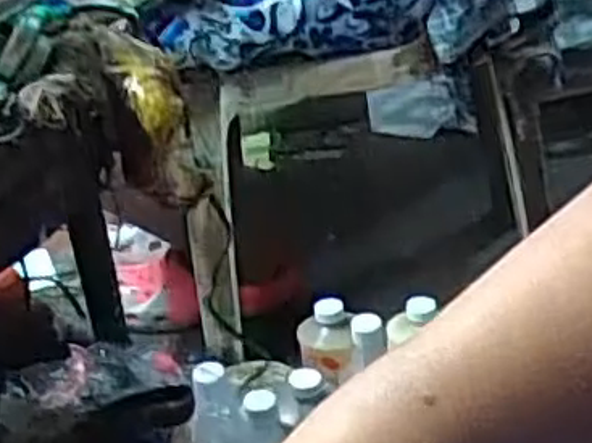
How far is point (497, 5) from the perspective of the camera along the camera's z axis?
3.329ft

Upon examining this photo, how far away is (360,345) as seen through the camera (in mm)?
963

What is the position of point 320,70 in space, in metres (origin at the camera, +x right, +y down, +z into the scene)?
(0.025, -0.154, 1.031)

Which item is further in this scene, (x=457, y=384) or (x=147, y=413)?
(x=147, y=413)

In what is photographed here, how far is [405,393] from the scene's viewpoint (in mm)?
274

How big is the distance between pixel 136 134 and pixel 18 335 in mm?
219

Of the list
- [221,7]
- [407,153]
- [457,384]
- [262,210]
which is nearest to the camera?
[457,384]

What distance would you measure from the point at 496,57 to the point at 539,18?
0.192 ft

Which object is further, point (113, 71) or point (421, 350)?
point (113, 71)

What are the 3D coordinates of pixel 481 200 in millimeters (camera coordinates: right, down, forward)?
(269, -30, 1459)

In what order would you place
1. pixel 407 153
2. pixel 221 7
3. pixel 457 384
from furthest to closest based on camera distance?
pixel 407 153
pixel 221 7
pixel 457 384

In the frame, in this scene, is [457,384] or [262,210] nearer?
[457,384]

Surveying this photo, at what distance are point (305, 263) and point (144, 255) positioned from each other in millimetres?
255

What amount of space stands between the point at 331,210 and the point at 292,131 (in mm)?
244

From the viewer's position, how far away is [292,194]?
5.028 ft

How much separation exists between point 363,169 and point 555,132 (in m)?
0.32

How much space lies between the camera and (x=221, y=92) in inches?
40.75

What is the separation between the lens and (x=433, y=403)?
0.892ft

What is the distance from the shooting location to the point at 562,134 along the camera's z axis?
1.62m

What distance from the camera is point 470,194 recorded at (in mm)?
1495

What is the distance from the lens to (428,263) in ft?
4.77

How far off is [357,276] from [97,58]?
3.083ft

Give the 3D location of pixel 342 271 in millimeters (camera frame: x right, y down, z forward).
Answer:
(68, 73, 1467)
